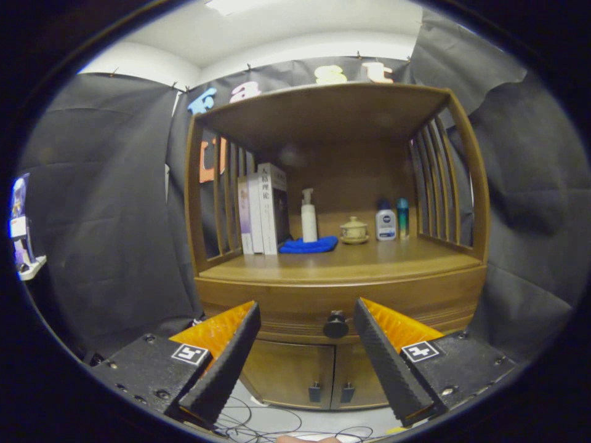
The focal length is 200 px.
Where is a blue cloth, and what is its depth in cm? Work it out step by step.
Position in the image: (294, 247)
Endpoints: (280, 248), (337, 243)
Apparent size = √((337 − 280)² + (248 − 243)²) = 57 px
Real size ≈ 14.8 cm
Distance = focal length × real size / apparent size = 200 × 14.8 / 57 = 51.9 cm
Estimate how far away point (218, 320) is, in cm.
10.3
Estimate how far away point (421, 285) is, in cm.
25.6
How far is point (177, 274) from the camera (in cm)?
99.1
